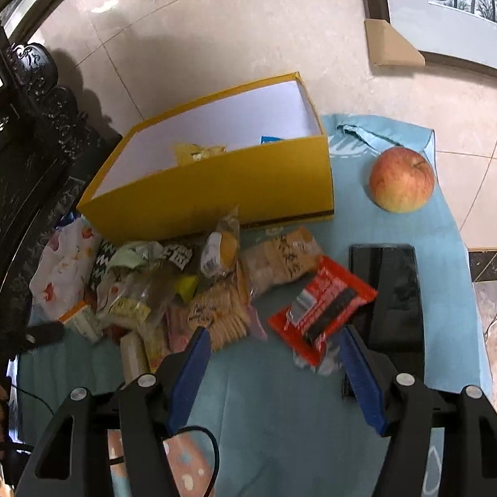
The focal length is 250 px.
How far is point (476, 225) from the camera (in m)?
0.610
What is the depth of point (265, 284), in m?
0.245
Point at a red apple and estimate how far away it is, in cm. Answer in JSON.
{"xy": [400, 176], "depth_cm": 22.7}
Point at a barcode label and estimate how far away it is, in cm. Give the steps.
Location: (305, 301)
Opposite edges: (289, 318), (311, 294)
Span in pixels = √((311 − 289)² + (318 − 294)²) = 33 px
True span ≈ 3.0 cm
Depth = focal length × true span / span in pixels = 250 × 3.0 / 33 = 22.7 cm
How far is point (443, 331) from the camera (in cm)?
19.4
